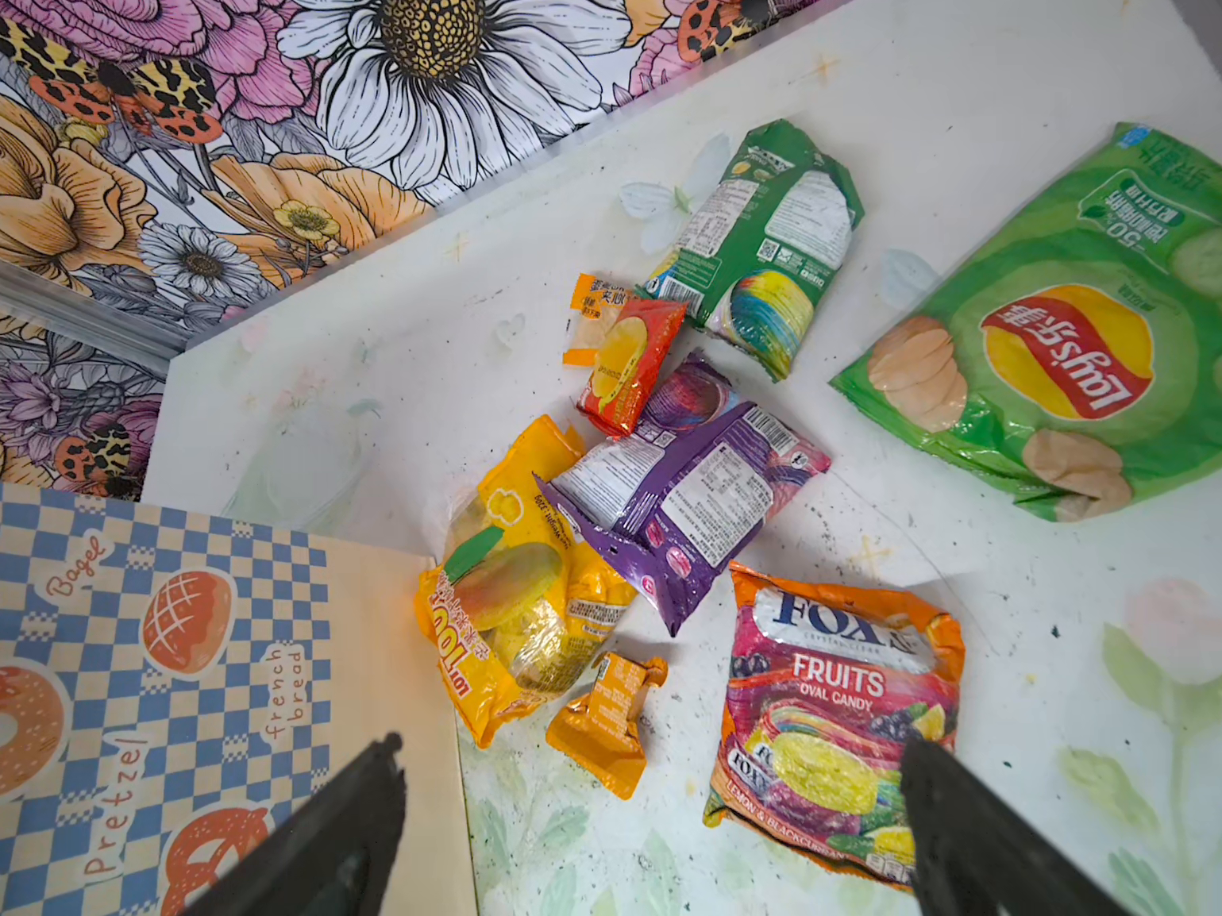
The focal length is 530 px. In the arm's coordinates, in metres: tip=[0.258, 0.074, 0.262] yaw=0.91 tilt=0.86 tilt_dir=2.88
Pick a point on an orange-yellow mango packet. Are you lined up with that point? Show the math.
Orange-yellow mango packet: at (594, 729)
Going straight down, the gripper lands at: (811, 689)
Gap right in the picture ≈ -0.145 m
Gap up in the picture ≈ -0.027 m
Picture right, in the arm's axes = (cos(yaw), sin(yaw)) = (cos(0.91), sin(0.91)) = (0.614, 0.790)
Picture up, in the arm's axes = (-sin(yaw), cos(yaw)) = (-0.790, 0.614)
Move = gap right * picture right + gap up * picture up = -0.145 * (0.614, 0.790) + (-0.027) * (-0.790, 0.614) = (-0.068, -0.131) m
Target = tip + move = (0.258, 0.074) + (-0.068, -0.131) = (0.190, -0.057) m
Length of the move = sqrt((-0.068)^2 + (-0.131)^2) = 0.148 m
Lined up (within 0.02 m)? 0.148 >= 0.02, so no
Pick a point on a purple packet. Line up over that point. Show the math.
Purple packet: at (673, 494)
Going straight down, the gripper lands at: (811, 689)
Gap right in the picture ≈ -0.069 m
Gap up in the picture ≈ 0.103 m
Picture right, in the arm's axes = (cos(yaw), sin(yaw)) = (cos(0.91), sin(0.91)) = (0.614, 0.790)
Picture up, in the arm's axes = (-sin(yaw), cos(yaw)) = (-0.790, 0.614)
Move = gap right * picture right + gap up * picture up = -0.069 * (0.614, 0.790) + 0.103 * (-0.790, 0.614) = (-0.124, 0.009) m
Target = tip + move = (0.258, 0.074) + (-0.124, 0.009) = (0.134, 0.083) m
Length of the move = sqrt((-0.124)^2 + 0.009^2) = 0.124 m
Lined up to begin with (within 0.02 m)? 0.124 >= 0.02, so no
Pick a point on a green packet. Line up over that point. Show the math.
Green packet: at (1166, 312)
Going straight down, the gripper lands at: (811, 689)
Gap right in the picture ≈ 0.193 m
Gap up in the picture ≈ 0.174 m
Picture right, in the arm's axes = (cos(yaw), sin(yaw)) = (cos(0.91), sin(0.91)) = (0.614, 0.790)
Picture up, in the arm's axes = (-sin(yaw), cos(yaw)) = (-0.790, 0.614)
Move = gap right * picture right + gap up * picture up = 0.193 * (0.614, 0.790) + 0.174 * (-0.790, 0.614) = (-0.019, 0.259) m
Target = tip + move = (0.258, 0.074) + (-0.019, 0.259) = (0.239, 0.333) m
Length of the move = sqrt((-0.019)^2 + 0.259^2) = 0.260 m
Lined up to begin with (within 0.02 m)? 0.260 >= 0.02, so no
